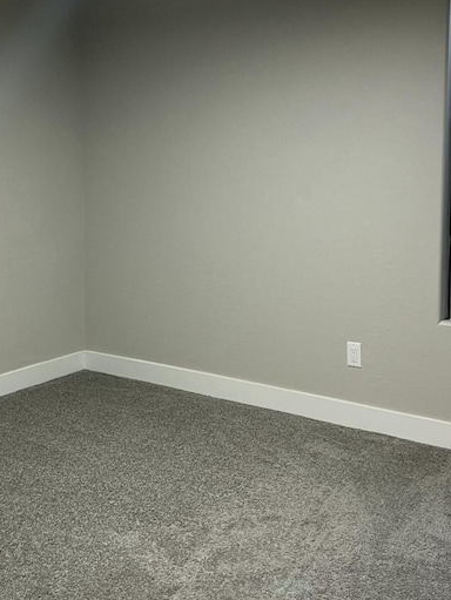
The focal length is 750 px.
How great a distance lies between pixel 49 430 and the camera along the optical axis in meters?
3.51

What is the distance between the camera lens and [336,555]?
8.08 ft

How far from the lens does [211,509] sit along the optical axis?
2762 mm

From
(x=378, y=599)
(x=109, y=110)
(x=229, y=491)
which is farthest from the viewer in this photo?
(x=109, y=110)

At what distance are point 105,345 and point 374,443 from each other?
1764mm

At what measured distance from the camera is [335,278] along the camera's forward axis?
11.7ft

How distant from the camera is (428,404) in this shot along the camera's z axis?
339cm

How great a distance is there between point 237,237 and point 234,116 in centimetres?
62

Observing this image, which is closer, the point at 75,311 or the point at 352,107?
the point at 352,107

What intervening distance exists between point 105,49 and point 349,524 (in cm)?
289

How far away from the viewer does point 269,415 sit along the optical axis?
3738 mm

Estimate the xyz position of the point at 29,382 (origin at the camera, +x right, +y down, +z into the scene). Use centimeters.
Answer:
(-108, 45, 416)

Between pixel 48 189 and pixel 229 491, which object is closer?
pixel 229 491

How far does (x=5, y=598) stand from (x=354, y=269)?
2032 millimetres

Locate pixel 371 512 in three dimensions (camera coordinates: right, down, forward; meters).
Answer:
(0.52, 0.75, 2.75)

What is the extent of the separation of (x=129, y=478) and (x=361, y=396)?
1.18 meters

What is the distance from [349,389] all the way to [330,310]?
0.38m

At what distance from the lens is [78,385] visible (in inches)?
165

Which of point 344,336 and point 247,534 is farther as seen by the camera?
point 344,336

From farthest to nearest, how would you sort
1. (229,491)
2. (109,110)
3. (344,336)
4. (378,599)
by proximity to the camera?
1. (109,110)
2. (344,336)
3. (229,491)
4. (378,599)

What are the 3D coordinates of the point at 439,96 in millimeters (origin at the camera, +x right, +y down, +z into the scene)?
(919, -870, 3155)

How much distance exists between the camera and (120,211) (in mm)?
4261

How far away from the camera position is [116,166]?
4230mm
